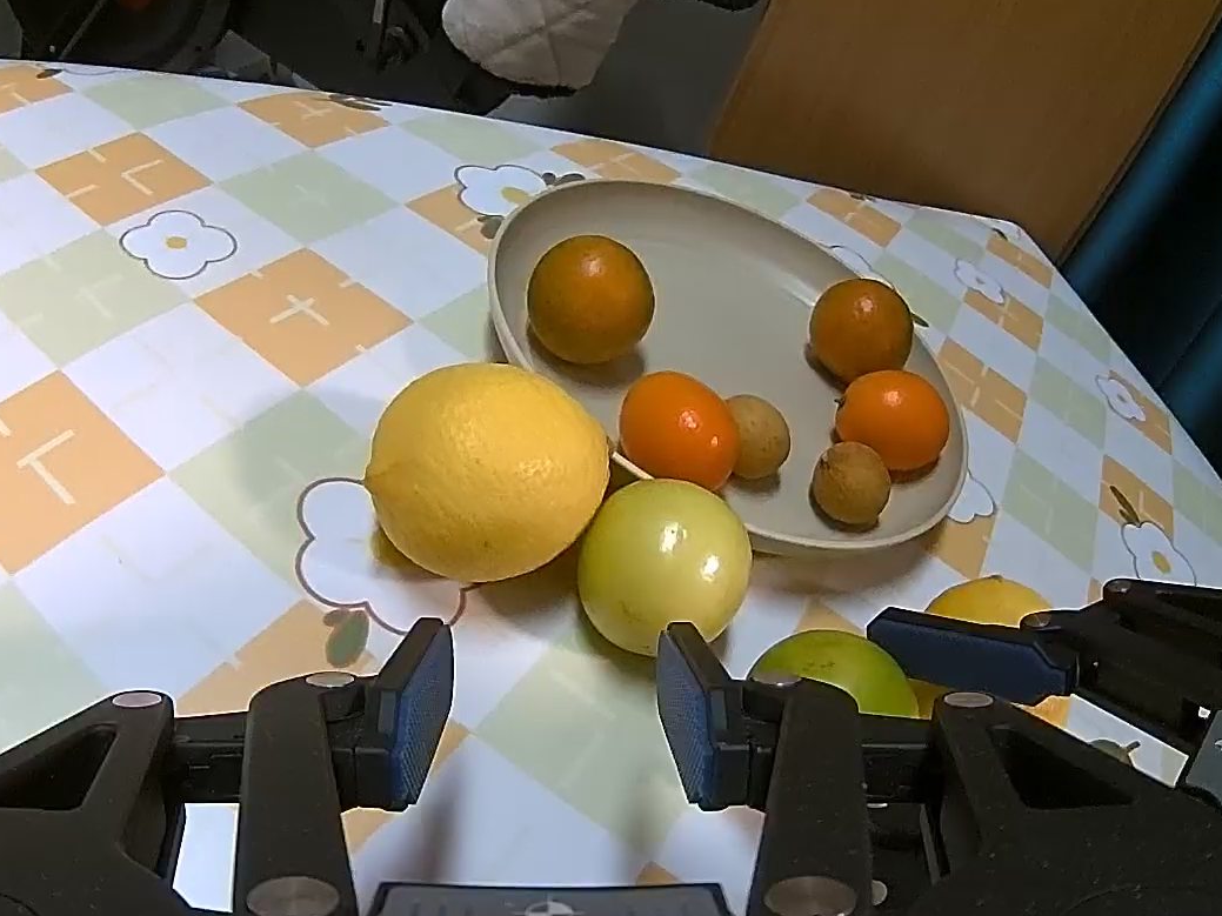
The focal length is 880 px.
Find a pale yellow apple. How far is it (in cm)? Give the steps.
Pixel: (663, 566)
Edges: (646, 657), (681, 481)
Size in pixels = √((681 - 646)² + (657 - 481)²) = 179 px
Physical size ≈ 4.7 cm
Distance = focal length · physical size / size in pixels = 880 · 4.7 / 179 = 23.1 cm
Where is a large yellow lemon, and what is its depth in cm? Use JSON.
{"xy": [488, 470], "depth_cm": 20.8}
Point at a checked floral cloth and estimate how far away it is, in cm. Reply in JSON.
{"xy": [20, 390], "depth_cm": 23.1}
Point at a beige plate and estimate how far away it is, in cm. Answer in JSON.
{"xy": [723, 251], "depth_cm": 38.6}
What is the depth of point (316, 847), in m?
0.07
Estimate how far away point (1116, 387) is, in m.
0.47
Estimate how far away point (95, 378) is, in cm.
24.5
